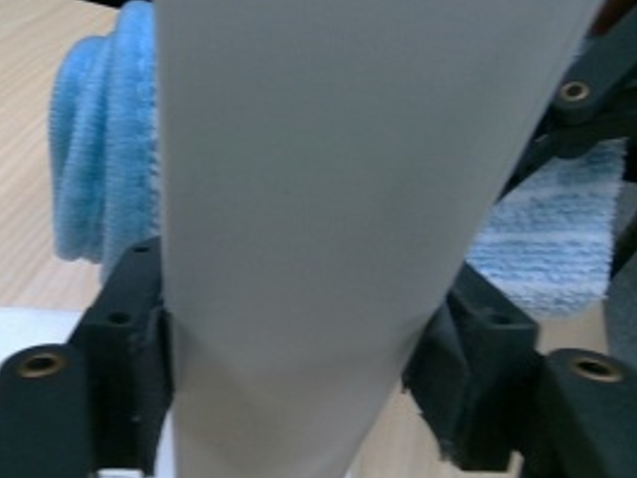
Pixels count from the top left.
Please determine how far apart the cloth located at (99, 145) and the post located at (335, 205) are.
Approx. 7.1 centimetres
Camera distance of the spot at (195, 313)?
Approx. 7.7 centimetres
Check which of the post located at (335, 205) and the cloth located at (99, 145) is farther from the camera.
The cloth
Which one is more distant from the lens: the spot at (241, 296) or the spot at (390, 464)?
The spot at (390, 464)
